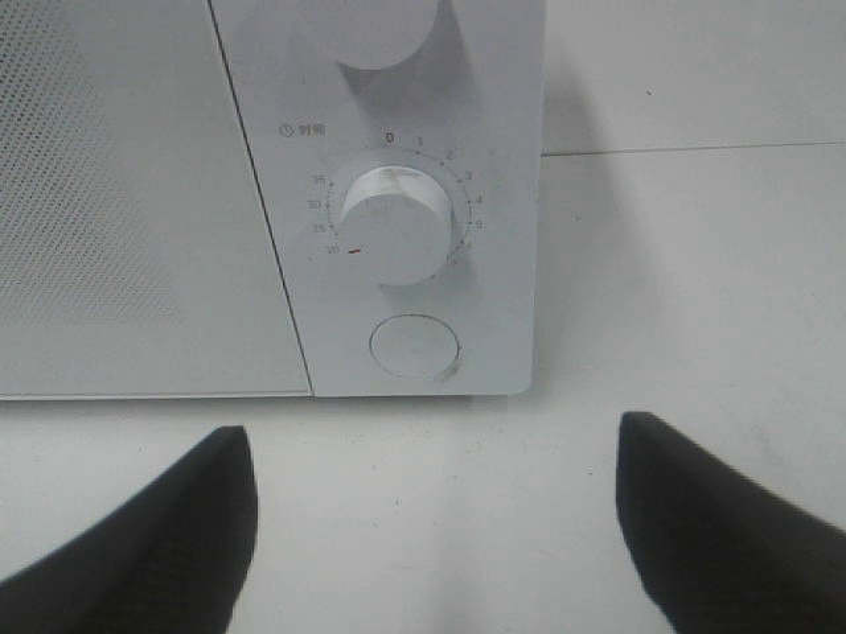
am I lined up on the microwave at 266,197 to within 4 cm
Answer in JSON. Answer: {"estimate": false}
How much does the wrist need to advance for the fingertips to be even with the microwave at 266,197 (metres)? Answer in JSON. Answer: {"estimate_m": 0.129}
